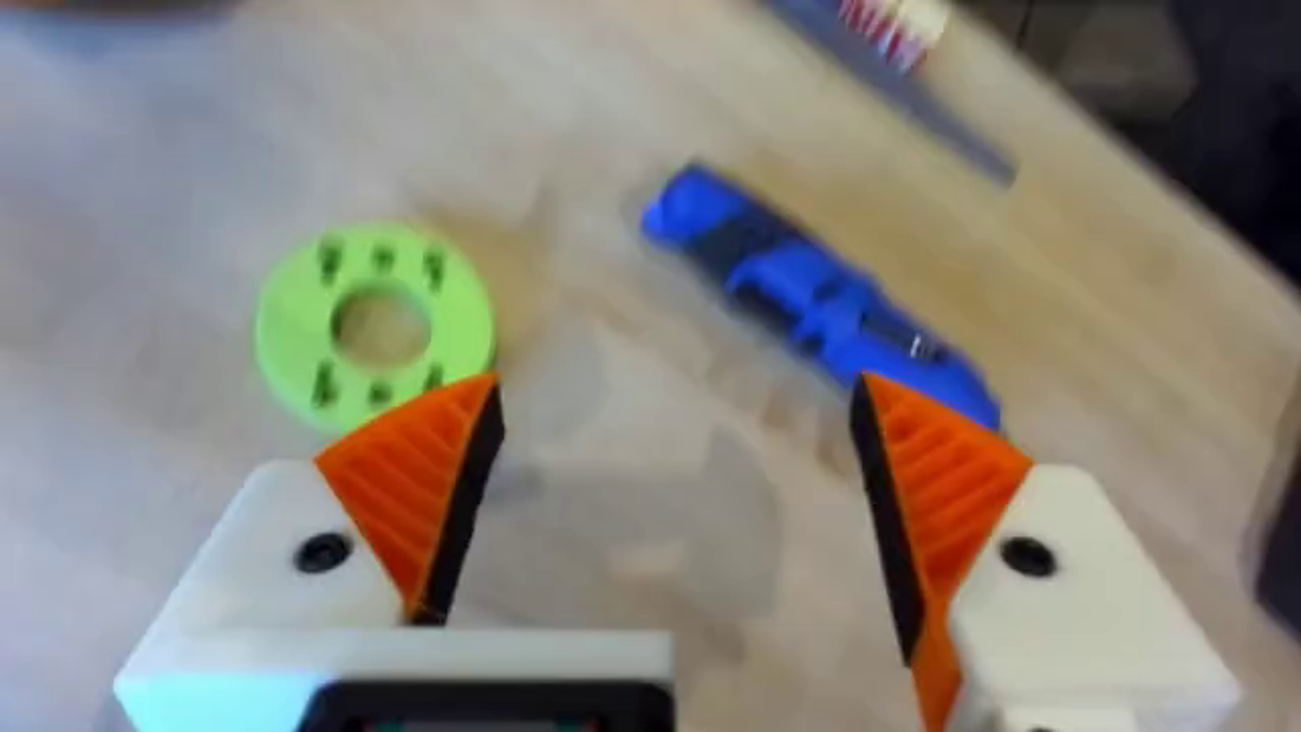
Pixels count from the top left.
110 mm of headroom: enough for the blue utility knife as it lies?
Yes
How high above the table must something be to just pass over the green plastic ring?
Its top is 21 mm up.
